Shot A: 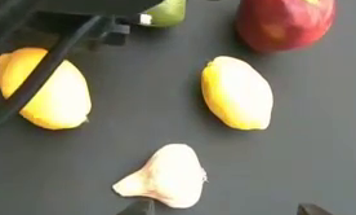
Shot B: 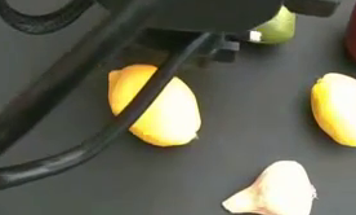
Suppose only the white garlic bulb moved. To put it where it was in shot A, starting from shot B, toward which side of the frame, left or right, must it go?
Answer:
Left
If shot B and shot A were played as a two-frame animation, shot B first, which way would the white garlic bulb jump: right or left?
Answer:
Left
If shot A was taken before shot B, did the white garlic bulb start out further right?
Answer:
No
